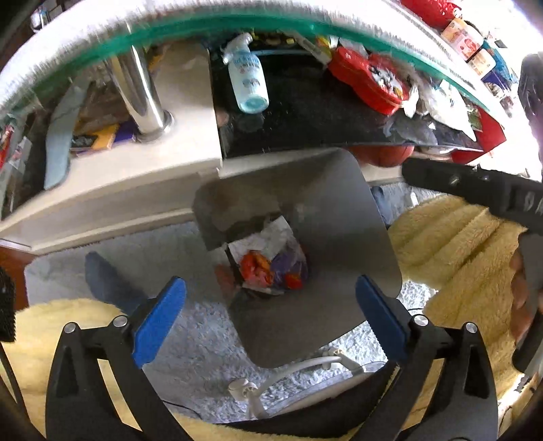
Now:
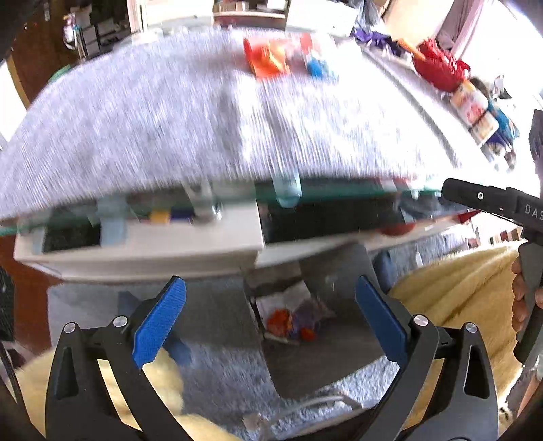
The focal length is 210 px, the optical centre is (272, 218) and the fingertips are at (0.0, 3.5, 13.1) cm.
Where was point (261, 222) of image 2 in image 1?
[220, 131]
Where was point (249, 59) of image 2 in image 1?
out of view
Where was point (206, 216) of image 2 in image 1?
[153, 132]
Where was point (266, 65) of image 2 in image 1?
out of view
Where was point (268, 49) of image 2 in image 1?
out of view
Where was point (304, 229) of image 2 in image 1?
[273, 140]
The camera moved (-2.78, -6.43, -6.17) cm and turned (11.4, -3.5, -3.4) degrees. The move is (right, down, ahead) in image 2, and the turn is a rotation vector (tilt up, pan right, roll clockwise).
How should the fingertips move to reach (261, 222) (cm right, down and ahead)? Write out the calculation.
Same point in image 1: (220, 131)
Lens distortion: too large to triangulate
Depth by eye ~ 31.5 cm
Right of the camera ~ -1.5 cm
Down from the camera ~ 0.7 cm
From the fingertips = (right, down, depth) - fingertips = (-1.5, 0.7, 31.5) - (0.0, 3.5, 13.1) = (-1.5, -2.8, 18.4) cm
Is that point where the fingertips would close? no
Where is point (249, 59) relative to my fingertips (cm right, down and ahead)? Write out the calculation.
Same point in image 1: out of view, so can't triangulate
Depth by eye ~ 20.0 cm
Right of the camera ~ -2.7 cm
Down from the camera ~ -19.4 cm
From the fingertips = (right, down, depth) - fingertips = (-2.7, -19.4, 20.0) - (0.0, 3.5, 13.1) = (-2.7, -22.9, 6.9) cm
Is that point where the fingertips would close? no
